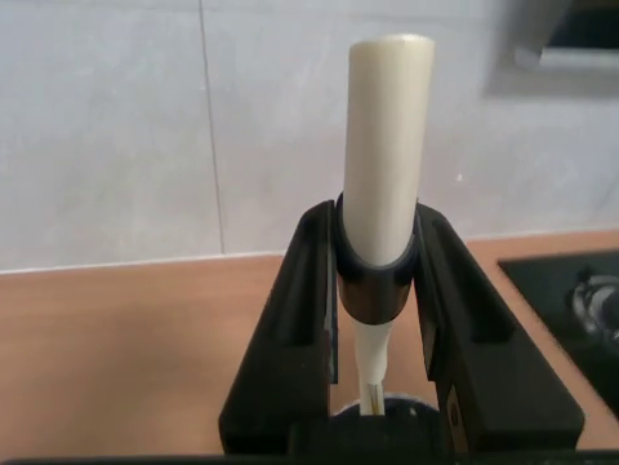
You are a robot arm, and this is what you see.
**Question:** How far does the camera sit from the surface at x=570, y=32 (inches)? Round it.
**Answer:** about 20 in

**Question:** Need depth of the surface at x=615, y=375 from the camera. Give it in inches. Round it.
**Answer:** about 20 in

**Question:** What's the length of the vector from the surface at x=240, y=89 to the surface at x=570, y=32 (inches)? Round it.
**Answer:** about 18 in

